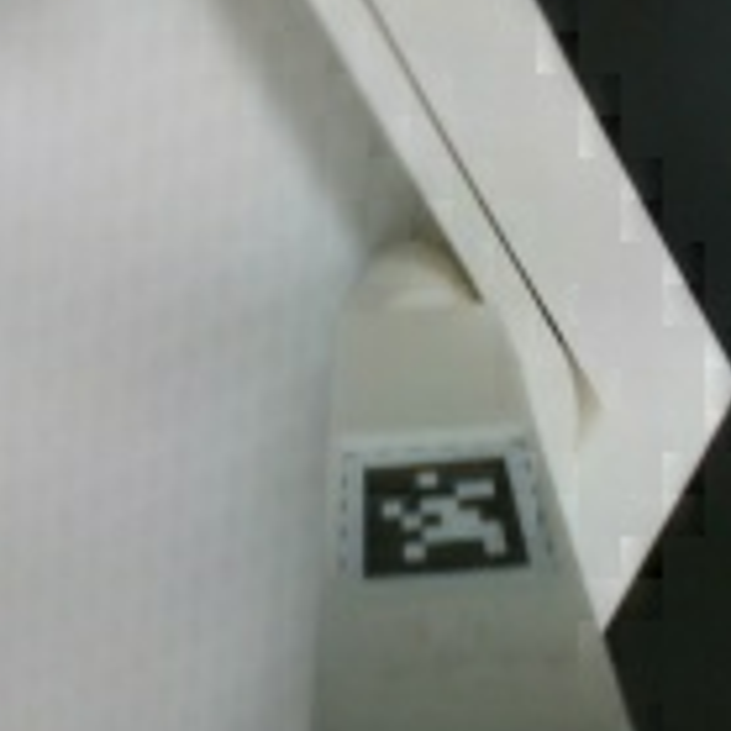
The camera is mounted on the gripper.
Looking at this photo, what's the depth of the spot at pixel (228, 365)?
Approximately 0.187 m.
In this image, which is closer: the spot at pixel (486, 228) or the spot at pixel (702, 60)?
The spot at pixel (486, 228) is the nearer one.
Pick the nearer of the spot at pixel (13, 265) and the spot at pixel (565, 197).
Going with the spot at pixel (565, 197).
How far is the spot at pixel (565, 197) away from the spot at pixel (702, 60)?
~0.049 m
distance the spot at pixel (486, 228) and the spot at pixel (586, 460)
It comes to 0.034 m.
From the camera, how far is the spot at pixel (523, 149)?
0.156 m or so.
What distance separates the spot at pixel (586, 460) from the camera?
0.165 m.
